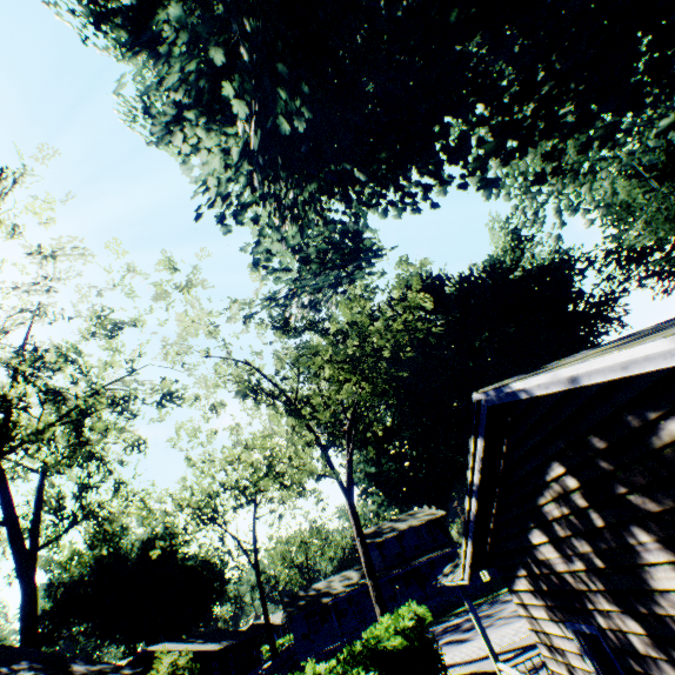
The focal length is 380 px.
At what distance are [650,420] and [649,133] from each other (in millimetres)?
32080

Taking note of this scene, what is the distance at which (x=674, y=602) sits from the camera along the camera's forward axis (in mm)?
3993

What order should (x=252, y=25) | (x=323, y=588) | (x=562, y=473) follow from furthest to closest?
(x=323, y=588) > (x=562, y=473) > (x=252, y=25)

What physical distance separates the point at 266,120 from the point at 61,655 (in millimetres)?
13241

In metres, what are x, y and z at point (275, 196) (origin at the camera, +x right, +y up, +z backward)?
(-1.01, 2.27, -6.12)

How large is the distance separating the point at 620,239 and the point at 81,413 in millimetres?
36462

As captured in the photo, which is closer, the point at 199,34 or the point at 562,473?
the point at 199,34

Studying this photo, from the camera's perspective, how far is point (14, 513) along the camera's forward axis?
14.6 metres

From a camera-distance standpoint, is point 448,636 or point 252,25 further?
point 448,636

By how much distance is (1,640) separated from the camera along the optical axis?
62.5m

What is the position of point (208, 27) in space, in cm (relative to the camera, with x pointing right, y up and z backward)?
(-112, 267, -326)

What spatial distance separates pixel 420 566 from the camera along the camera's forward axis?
42.7 metres

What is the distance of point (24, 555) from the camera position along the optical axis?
46.4 feet

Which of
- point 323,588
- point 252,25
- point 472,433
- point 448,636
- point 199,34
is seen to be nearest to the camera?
point 199,34

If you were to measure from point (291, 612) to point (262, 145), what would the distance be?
4833cm

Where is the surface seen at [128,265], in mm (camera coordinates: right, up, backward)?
(-9649, 3313, -17104)

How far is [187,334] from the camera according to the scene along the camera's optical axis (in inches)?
744

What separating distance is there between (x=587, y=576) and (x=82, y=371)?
17.6 metres

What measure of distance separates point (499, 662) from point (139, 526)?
58.7 metres

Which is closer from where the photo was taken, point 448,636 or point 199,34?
point 199,34

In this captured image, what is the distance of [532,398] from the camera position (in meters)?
5.21

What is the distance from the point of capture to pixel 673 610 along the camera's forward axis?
4.04 m

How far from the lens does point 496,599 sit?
3029 cm
